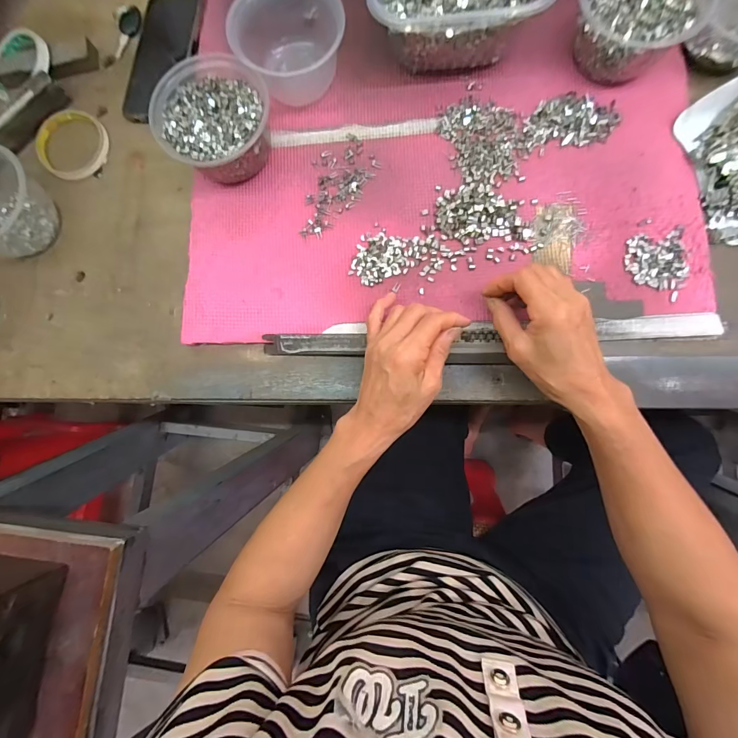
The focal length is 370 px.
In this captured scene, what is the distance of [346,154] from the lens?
396 mm

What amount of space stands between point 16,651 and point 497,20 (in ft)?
2.498

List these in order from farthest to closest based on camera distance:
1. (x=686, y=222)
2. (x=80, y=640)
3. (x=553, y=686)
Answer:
(x=80, y=640) → (x=686, y=222) → (x=553, y=686)

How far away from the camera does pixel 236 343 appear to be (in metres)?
0.384

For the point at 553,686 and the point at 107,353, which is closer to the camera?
the point at 553,686

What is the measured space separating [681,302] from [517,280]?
18.2cm

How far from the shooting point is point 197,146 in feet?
1.145

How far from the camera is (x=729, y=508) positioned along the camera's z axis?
47.1cm

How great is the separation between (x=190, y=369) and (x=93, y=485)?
21.24 inches

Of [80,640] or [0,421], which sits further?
[0,421]

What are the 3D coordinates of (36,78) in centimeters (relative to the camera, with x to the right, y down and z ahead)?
(-38.5, -33.6, 42.3)

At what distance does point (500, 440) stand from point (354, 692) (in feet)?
2.882

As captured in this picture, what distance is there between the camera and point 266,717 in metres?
0.208

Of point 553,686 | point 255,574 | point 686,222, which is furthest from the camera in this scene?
point 686,222

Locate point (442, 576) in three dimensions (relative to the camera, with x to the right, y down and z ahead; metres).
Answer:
(0.081, 0.228, 0.402)

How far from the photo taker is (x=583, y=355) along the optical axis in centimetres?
27.9

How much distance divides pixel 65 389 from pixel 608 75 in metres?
0.650

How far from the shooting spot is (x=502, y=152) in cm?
38.0

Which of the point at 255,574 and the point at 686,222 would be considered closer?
the point at 255,574

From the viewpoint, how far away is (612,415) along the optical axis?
282 mm

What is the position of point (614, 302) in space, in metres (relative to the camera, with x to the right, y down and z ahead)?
(0.238, -0.065, 0.354)

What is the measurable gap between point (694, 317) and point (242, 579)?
0.479m

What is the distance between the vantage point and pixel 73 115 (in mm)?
442
